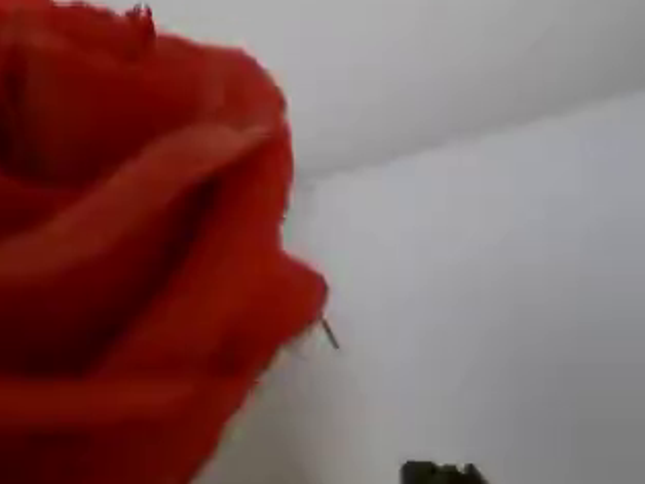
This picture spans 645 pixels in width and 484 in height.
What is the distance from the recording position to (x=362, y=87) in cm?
38.8

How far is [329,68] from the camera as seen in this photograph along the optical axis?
375 millimetres

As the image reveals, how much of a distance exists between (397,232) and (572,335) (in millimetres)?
99

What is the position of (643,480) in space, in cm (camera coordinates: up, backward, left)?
(-9.2, -30.3, -12.2)

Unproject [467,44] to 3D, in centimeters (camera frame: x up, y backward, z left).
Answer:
(10.7, -39.1, -7.7)

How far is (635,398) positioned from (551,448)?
1.70 inches

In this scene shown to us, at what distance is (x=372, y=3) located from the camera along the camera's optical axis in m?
0.36

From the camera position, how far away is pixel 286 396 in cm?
34.1

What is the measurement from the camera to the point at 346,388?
1.114 ft

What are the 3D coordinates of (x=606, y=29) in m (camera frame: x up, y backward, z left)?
(0.116, -0.407, -0.153)

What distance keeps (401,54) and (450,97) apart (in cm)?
4.3

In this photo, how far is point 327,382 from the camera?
342 millimetres

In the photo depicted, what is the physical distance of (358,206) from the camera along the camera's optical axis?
0.41 m

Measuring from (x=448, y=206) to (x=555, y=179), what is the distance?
0.06 m

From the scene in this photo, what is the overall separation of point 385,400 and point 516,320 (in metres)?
0.07

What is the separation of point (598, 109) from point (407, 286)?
16.1 centimetres

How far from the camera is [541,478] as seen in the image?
0.31 m

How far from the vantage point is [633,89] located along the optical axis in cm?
43.1
